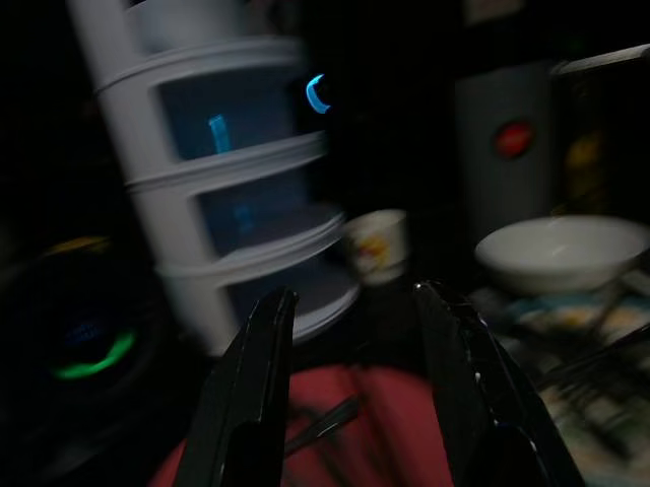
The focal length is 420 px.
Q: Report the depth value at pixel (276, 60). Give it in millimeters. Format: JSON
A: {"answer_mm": 431}
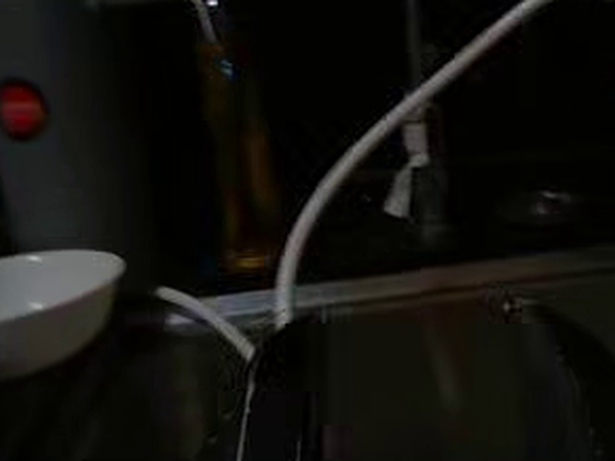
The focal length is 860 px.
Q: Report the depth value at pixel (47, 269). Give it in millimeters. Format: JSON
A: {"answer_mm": 640}
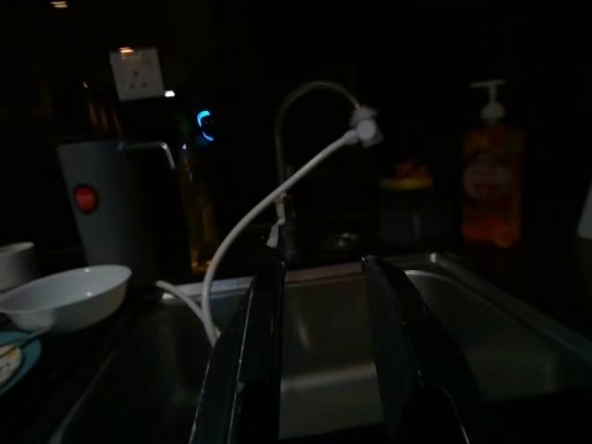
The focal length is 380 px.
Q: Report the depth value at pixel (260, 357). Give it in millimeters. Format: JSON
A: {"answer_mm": 68}
